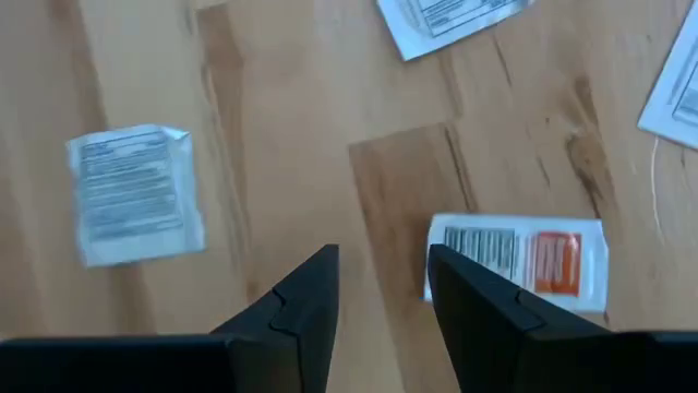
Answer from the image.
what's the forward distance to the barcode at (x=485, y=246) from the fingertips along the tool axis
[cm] Roughly 1.7cm
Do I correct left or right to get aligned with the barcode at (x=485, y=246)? Right
